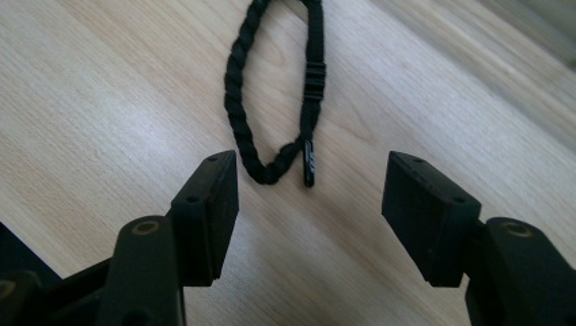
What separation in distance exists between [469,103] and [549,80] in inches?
1.27

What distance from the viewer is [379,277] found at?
0.400 ft

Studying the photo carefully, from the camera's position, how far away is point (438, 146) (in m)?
0.120

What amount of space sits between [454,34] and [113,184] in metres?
0.158

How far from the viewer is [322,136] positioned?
0.404 ft

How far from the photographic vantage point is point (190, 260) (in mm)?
71

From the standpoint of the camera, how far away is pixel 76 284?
63 mm

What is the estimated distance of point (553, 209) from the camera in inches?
4.62

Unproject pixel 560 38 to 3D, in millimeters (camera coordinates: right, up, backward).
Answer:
(108, 49, -117)

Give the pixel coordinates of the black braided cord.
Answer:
(272, 88)

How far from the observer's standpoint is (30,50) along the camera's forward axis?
0.132 m

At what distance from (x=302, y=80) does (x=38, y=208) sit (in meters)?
0.130

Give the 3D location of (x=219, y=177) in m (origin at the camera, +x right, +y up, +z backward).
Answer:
(-0.018, -0.004, -0.080)

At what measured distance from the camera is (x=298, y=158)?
123 millimetres

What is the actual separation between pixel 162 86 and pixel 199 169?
0.062m
